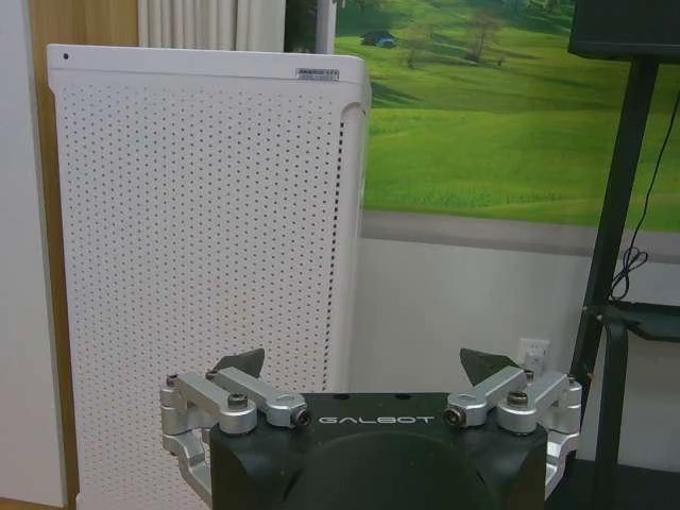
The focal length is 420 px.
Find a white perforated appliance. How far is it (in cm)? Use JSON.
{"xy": [210, 165], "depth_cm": 72.8}
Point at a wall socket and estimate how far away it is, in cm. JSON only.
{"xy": [532, 355], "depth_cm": 122.6}
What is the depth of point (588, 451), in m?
1.264
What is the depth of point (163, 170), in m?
0.742
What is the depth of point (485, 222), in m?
1.190
